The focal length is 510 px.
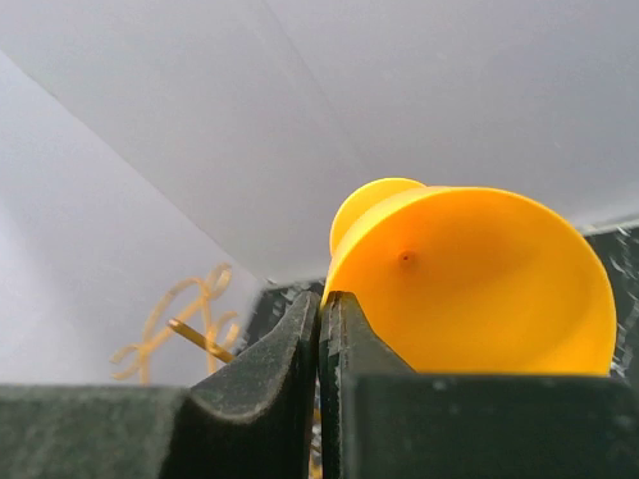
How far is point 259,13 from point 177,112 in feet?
0.76

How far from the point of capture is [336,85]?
66.1 cm

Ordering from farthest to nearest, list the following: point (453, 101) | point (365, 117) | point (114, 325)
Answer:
1. point (114, 325)
2. point (365, 117)
3. point (453, 101)

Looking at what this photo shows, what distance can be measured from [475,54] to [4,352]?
2.392 ft

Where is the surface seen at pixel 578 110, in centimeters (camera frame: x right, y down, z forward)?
(30.2, -15.0, 56.8)

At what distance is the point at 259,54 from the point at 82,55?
28.2cm

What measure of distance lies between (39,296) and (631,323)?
79.1cm

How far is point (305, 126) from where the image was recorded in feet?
2.39

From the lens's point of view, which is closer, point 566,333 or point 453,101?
point 566,333

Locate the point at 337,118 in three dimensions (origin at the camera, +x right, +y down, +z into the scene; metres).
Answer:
(0.026, -0.168, 0.701)

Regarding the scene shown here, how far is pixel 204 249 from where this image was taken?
1.00 m

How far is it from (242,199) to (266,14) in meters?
0.35

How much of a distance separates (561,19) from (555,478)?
0.58 m

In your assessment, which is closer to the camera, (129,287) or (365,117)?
(365,117)

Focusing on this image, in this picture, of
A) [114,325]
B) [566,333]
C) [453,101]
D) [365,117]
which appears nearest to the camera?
[566,333]

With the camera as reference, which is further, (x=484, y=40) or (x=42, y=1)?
(x=42, y=1)

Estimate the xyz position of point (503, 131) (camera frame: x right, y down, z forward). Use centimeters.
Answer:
(23.3, -13.7, 62.3)

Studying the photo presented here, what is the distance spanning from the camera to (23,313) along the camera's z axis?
2.431 feet

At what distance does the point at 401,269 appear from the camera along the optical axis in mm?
190

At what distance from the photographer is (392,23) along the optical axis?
1.883 ft

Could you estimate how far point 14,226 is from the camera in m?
0.75

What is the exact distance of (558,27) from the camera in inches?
20.10

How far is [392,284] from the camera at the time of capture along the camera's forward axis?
19.0 centimetres
